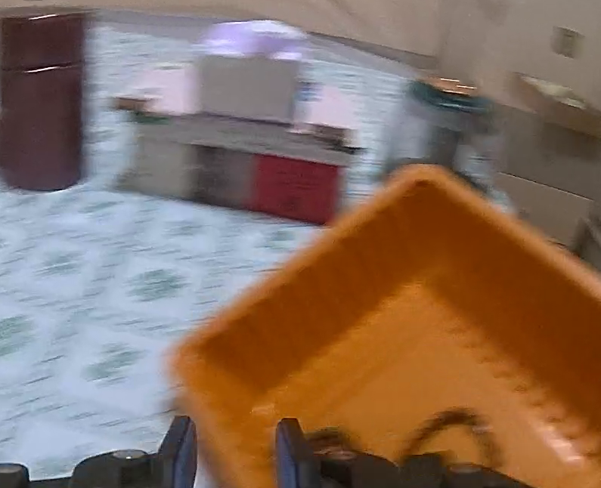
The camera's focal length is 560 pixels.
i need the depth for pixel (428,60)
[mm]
1582 mm, roughly.
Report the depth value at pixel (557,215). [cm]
154.3 cm or so.
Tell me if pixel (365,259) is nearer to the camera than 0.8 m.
yes
